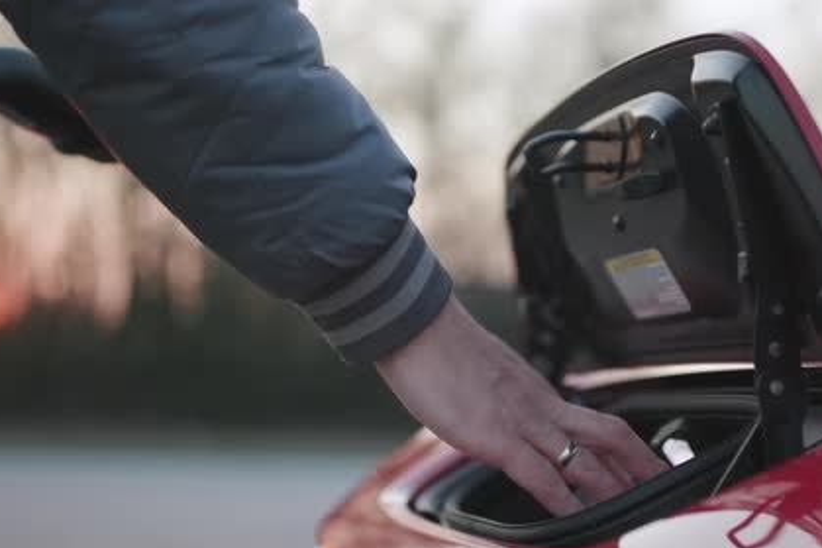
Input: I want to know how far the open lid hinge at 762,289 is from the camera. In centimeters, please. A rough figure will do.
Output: 132 cm
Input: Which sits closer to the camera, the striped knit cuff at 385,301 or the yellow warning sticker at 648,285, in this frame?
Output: the striped knit cuff
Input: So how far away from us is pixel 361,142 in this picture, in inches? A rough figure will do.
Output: 48 in
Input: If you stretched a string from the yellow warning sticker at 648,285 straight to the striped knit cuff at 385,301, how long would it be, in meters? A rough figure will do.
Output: 0.37 m
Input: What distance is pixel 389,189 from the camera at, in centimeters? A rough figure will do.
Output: 123 cm
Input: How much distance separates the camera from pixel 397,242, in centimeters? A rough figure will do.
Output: 125 cm
